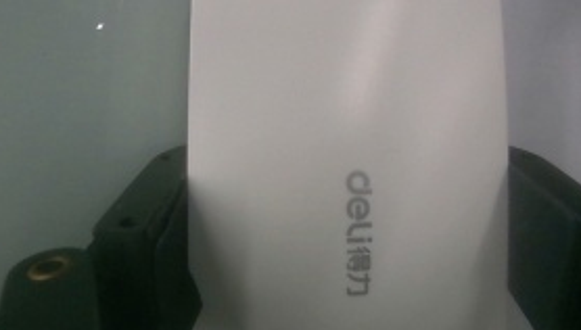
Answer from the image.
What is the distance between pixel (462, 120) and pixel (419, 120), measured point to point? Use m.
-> 0.009 m
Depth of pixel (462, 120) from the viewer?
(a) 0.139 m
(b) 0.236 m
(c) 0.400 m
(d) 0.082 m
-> d
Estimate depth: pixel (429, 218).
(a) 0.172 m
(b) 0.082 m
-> b
